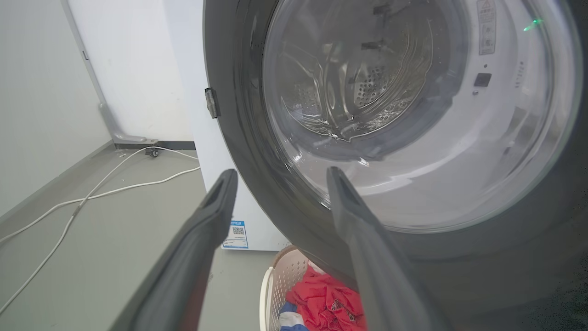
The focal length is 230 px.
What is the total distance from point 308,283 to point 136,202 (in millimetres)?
716

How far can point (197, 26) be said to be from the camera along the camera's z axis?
0.325m

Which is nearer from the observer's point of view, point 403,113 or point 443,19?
point 443,19

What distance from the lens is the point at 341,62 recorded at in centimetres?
39.5

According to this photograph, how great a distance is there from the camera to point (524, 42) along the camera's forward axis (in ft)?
1.050

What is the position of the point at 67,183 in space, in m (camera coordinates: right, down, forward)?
(-0.901, 0.095, 0.862)

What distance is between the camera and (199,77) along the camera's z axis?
36.1 cm

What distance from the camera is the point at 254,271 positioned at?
0.587 m

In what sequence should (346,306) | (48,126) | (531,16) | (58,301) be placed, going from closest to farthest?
1. (531,16)
2. (346,306)
3. (58,301)
4. (48,126)

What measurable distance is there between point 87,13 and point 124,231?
83.7cm

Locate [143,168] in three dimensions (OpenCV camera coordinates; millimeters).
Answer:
(-674, 43, 1003)

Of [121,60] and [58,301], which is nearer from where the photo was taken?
[58,301]

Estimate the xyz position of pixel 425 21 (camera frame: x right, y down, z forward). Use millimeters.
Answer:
(205, -214, 337)

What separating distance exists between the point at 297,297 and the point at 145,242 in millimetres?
502

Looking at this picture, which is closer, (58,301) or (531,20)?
(531,20)

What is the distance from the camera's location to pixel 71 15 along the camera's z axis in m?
0.808

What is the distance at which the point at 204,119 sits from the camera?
404 mm

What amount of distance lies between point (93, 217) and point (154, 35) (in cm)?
71.2

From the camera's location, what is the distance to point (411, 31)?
13.87 inches

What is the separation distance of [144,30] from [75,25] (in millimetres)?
285

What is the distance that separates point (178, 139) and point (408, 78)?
3.467 ft

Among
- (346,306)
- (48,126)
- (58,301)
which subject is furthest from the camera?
(48,126)

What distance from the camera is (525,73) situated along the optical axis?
338 millimetres
